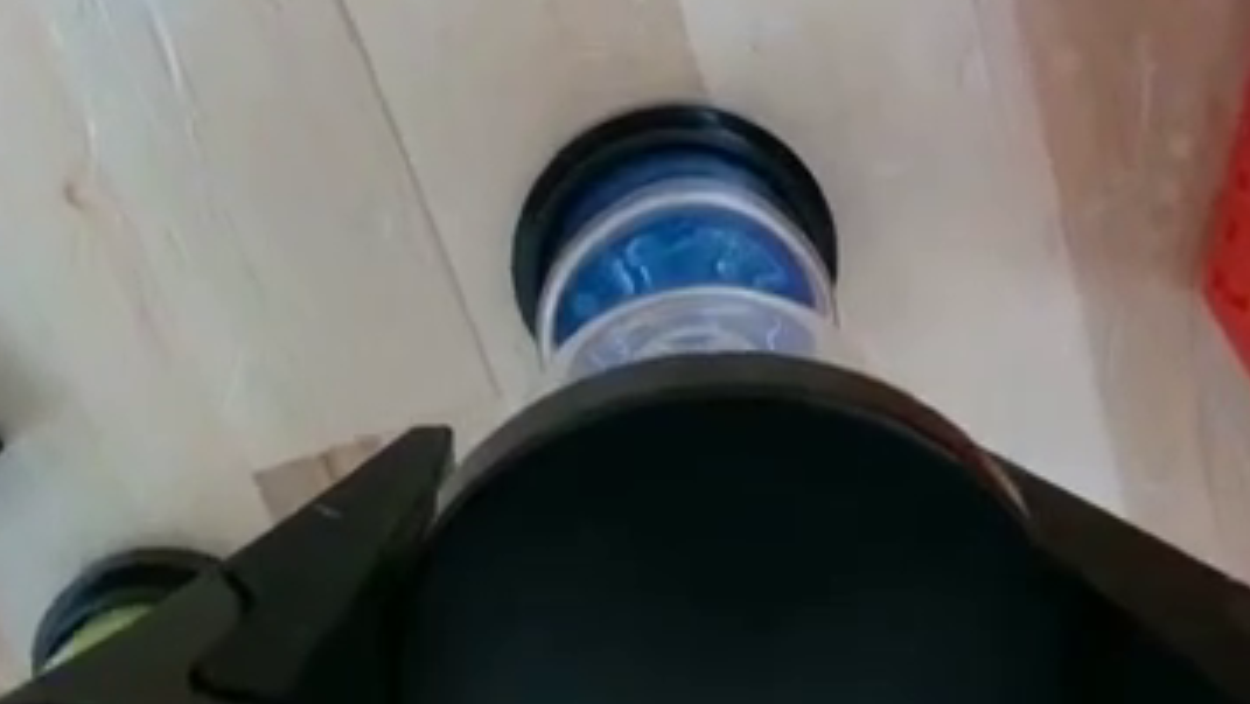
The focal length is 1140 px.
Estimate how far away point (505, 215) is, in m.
0.17
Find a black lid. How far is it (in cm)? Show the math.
Location: (737, 649)
Edge pixels: (407, 630), (1069, 630)
Apparent size = 1069 − 407 = 662 px
Real size ≈ 4.2 cm
Distance = focal length × real size / apparent size = 1140 × 4.2 / 662 = 7.2 cm
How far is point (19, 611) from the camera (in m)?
0.19
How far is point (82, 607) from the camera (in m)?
0.18
